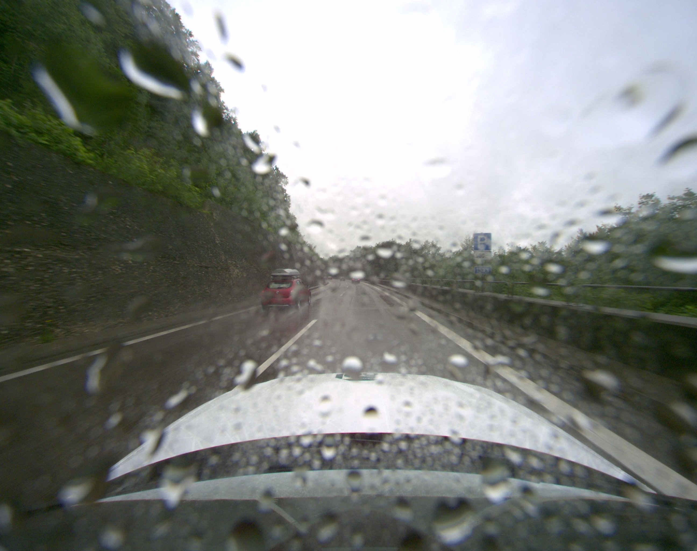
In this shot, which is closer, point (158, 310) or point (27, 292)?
point (27, 292)

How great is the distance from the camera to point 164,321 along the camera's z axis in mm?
8959

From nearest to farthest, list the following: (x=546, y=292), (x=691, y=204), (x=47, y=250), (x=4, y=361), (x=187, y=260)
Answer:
(x=4, y=361) → (x=47, y=250) → (x=187, y=260) → (x=546, y=292) → (x=691, y=204)

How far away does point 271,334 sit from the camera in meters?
10.4

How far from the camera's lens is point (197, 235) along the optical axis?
13.1 meters

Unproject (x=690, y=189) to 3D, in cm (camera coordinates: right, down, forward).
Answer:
(2050, -507, 1583)

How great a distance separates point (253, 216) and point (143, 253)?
45.2 ft

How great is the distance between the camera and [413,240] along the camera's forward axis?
44419 millimetres

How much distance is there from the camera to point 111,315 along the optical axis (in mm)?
7586

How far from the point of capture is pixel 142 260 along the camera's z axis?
935 cm

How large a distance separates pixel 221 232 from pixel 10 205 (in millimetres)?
9798

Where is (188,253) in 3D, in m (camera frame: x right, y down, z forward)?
(-7.59, -0.94, 11.97)

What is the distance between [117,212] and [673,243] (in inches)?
1090

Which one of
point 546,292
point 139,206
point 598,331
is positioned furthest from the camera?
point 546,292

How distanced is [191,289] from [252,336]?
3.77 metres

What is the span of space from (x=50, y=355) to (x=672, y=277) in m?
27.9

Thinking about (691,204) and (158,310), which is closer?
(158,310)

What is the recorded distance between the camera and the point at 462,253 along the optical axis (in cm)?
913

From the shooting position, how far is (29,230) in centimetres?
629

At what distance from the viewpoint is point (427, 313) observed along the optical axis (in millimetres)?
10362

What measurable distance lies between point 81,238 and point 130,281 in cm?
176

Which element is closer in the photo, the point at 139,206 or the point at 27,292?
the point at 27,292

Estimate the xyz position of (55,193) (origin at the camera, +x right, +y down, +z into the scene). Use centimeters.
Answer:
(-821, -220, 718)
